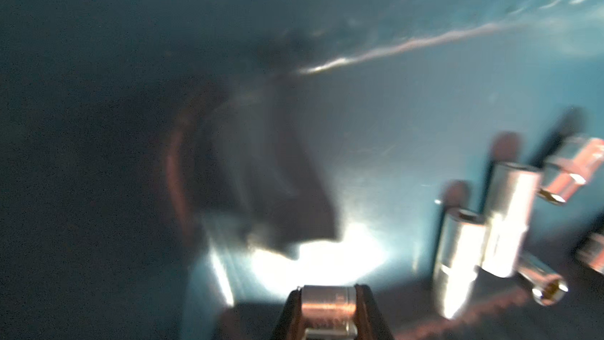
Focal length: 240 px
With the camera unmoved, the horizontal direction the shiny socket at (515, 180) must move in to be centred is left.
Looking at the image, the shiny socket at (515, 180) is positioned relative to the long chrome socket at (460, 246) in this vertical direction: up.
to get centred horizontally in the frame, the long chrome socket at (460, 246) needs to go left.
